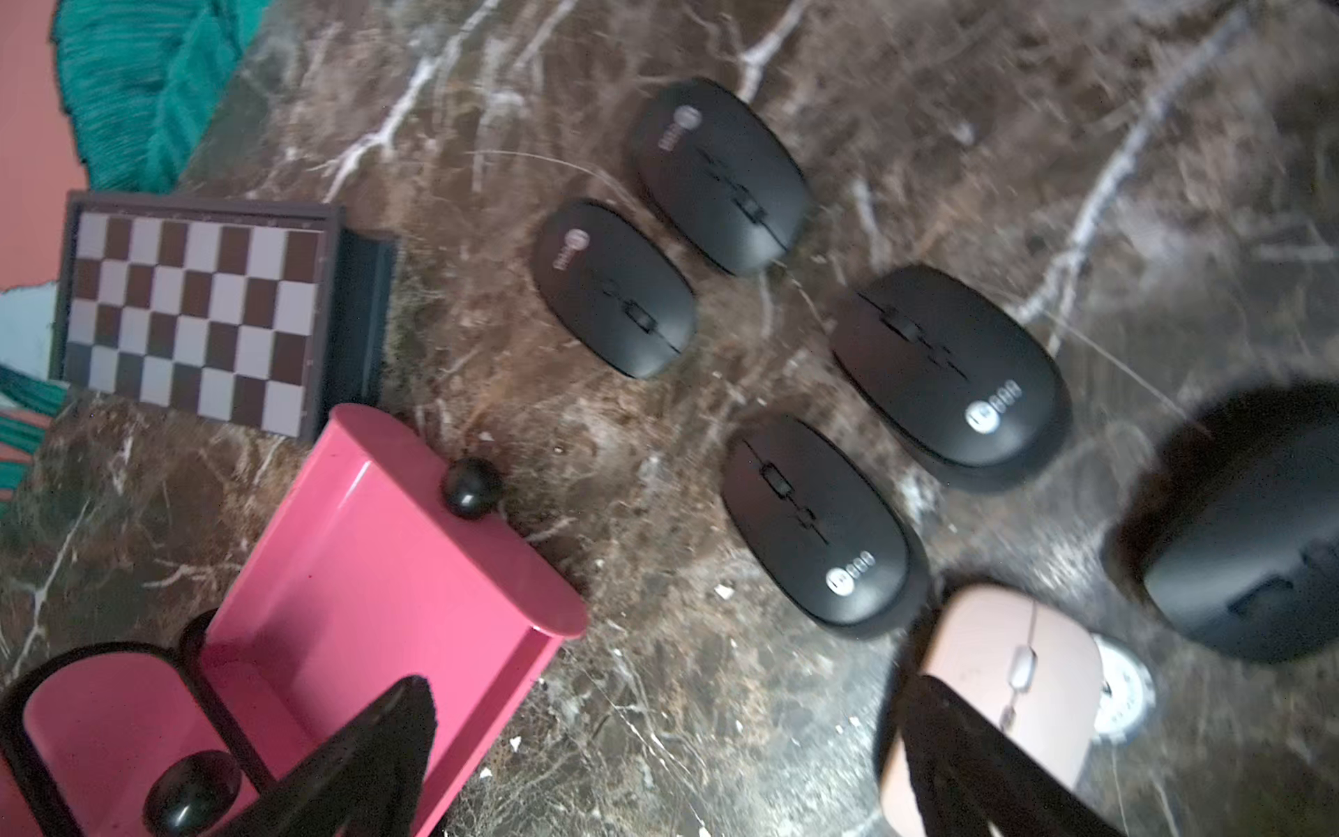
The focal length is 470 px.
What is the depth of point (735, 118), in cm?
20.8
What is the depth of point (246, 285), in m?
0.280
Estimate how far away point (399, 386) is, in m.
0.293
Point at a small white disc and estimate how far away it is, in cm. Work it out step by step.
Location: (1121, 694)
Endpoints: (1124, 646), (1125, 740)
Size in the image = √((1125 − 1124)² + (740 − 646)²) = 94 px
Physical size ≈ 3.6 cm
Depth = focal length × physical size / size in the image = 470 × 3.6 / 94 = 18.0 cm
